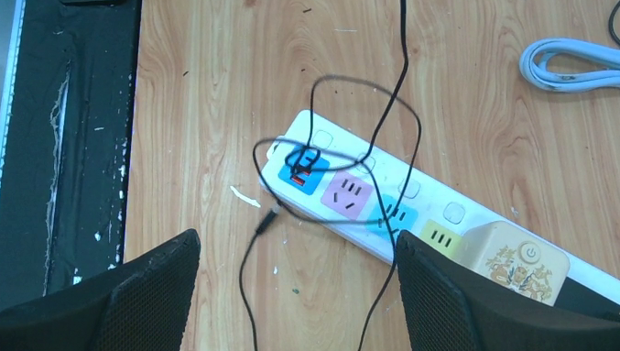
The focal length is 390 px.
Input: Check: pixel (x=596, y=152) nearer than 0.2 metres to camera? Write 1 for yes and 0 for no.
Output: 0
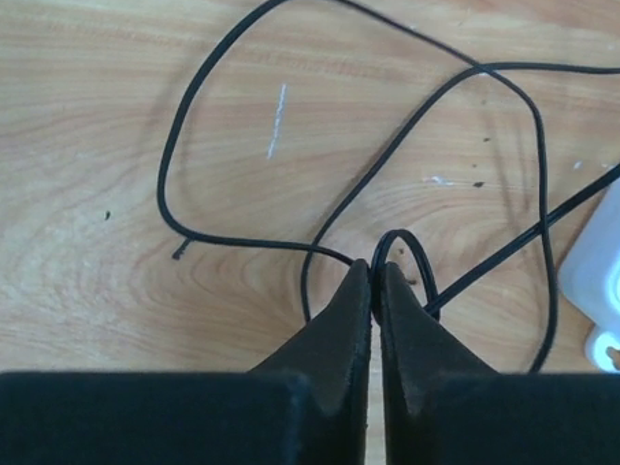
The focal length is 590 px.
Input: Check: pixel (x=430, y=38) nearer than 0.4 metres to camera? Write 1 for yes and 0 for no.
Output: 1
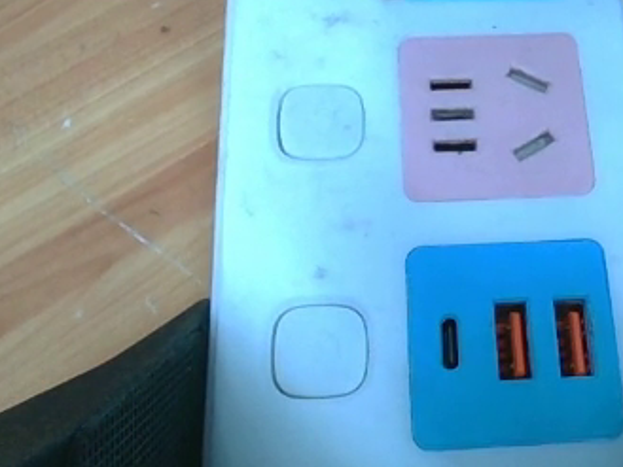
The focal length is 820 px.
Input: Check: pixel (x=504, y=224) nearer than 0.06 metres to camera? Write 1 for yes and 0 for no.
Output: 0
